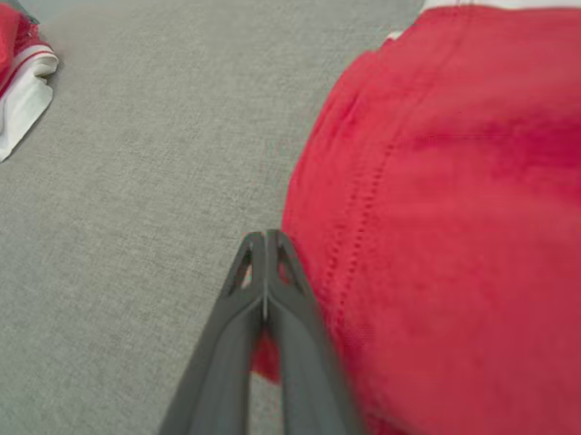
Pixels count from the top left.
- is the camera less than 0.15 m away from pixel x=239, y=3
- No
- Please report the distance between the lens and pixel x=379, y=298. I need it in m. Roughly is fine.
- Approximately 0.09 m
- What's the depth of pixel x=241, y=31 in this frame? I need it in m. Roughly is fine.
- Approximately 0.24 m
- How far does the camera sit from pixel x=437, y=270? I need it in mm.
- Approximately 87 mm
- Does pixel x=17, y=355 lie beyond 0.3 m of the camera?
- No
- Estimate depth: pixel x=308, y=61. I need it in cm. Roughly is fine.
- Approximately 20 cm
